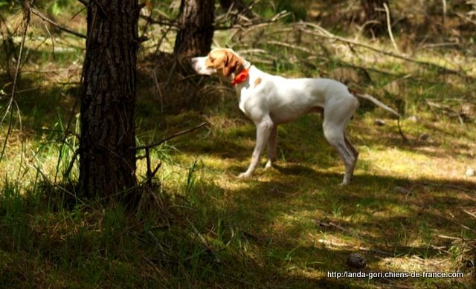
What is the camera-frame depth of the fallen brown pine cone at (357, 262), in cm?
896.9
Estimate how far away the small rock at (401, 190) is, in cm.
1238.3
